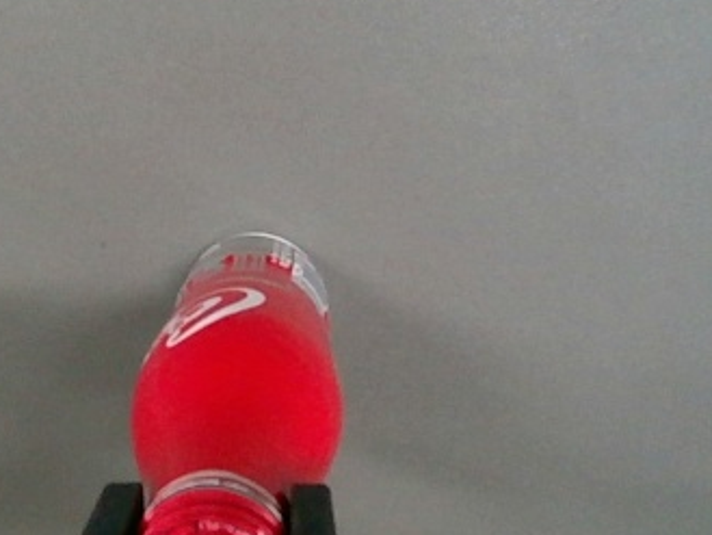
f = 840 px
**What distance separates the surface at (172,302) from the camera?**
30.5 cm

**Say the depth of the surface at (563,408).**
32.5 cm

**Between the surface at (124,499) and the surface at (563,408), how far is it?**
21.8 cm

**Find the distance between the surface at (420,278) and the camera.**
30.9 cm

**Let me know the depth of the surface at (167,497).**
13.9 cm

